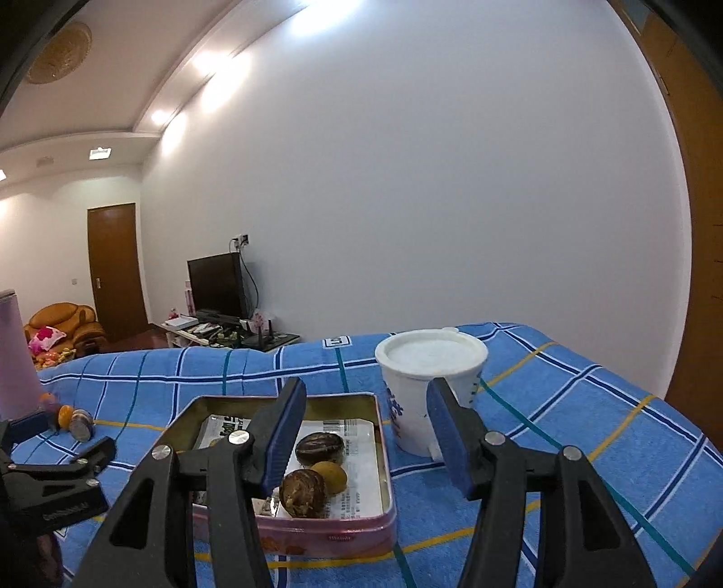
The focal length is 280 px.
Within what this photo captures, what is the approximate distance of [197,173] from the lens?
1960 mm

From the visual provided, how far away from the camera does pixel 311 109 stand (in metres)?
1.249

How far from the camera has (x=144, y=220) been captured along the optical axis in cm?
299.8

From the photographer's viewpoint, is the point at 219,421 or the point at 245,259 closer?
the point at 219,421

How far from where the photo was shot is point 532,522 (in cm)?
12.7

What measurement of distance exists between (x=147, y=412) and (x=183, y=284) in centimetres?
271.6

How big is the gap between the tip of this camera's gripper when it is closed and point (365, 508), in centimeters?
11.9

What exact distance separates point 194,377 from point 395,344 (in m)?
0.269

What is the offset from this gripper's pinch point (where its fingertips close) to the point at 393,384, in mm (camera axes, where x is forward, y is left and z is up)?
(90, -22, -22)

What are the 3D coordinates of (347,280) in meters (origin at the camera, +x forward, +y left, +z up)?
(1.386, 0.084, 0.156)

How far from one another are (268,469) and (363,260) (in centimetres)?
128.3

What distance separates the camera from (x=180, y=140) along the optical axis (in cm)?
208.8

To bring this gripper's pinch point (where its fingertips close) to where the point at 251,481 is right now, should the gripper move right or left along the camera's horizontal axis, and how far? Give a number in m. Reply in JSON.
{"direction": "left", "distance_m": 0.031}

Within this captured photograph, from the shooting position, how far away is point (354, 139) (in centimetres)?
117.4

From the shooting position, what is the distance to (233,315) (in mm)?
1778

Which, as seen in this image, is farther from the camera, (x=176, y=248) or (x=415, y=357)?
(x=176, y=248)

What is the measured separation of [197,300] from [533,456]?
8.014 feet

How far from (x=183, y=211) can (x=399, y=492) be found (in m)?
2.964

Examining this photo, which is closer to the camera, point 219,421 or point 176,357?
point 219,421

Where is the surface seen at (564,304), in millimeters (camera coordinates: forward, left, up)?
(878, -778, 28)

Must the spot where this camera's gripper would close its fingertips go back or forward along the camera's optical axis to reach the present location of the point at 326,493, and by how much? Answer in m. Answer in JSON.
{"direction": "forward", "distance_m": 0.037}

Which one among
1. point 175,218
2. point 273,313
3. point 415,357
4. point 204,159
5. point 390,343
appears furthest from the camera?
point 175,218

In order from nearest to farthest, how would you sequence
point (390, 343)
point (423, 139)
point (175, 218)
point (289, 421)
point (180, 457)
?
point (180, 457)
point (289, 421)
point (390, 343)
point (423, 139)
point (175, 218)

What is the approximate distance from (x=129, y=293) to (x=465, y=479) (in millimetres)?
4786

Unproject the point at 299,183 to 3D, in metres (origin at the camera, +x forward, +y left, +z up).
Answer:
(1.405, 0.363, 0.716)

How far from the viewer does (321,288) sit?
1481 mm

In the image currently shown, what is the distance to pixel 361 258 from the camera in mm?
1316
